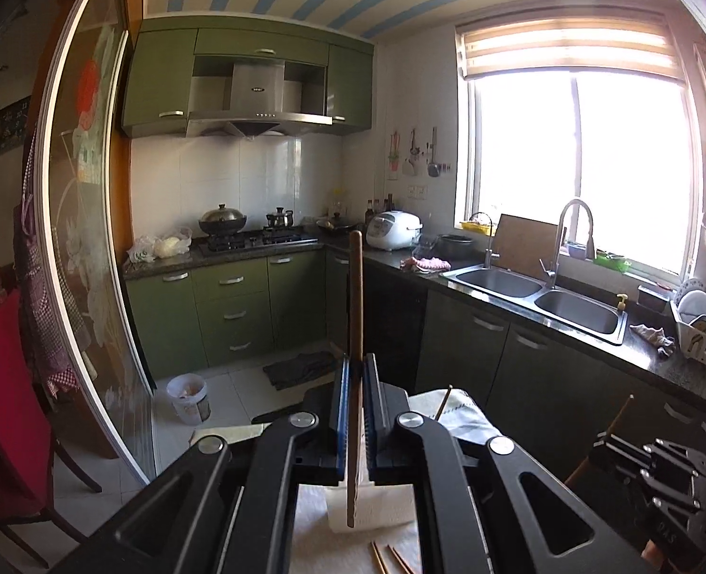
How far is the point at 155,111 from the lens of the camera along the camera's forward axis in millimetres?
1182

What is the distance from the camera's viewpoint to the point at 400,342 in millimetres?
1428

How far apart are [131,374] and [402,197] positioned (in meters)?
2.025

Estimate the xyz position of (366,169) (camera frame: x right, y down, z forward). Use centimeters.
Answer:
(10.7, -93.7, 219.5)

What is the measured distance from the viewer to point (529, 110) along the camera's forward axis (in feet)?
3.915

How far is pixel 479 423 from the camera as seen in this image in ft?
1.735

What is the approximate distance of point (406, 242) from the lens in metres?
1.666

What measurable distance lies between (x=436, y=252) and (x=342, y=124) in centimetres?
116.5

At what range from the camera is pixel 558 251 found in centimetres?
106.1

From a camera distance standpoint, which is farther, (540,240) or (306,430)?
(540,240)

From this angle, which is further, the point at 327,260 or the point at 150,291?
the point at 327,260

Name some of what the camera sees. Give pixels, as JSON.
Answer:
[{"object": "dark brown chopstick", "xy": [355, 313]}]

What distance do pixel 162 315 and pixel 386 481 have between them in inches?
69.17

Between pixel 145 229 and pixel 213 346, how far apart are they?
97.7 cm

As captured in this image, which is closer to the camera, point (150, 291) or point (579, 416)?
point (579, 416)

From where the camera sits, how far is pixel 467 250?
1543mm

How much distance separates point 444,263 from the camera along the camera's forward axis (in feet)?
4.363

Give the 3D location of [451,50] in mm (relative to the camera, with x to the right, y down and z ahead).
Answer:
(637, -1549, 1362)
